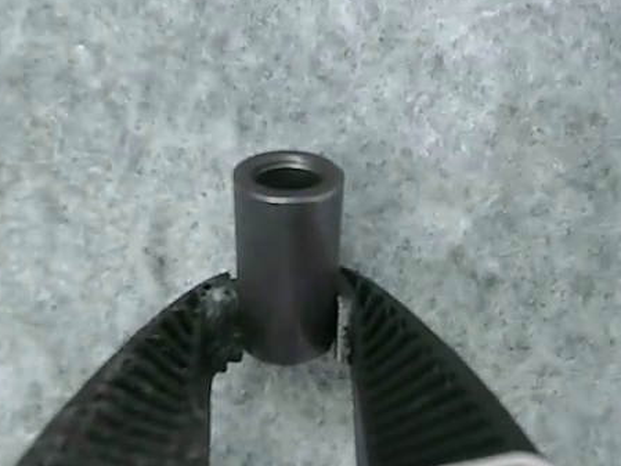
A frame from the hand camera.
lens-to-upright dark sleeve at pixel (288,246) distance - 10.8 cm
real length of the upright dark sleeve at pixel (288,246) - 4.1 cm
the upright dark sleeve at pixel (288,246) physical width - 1.9 cm
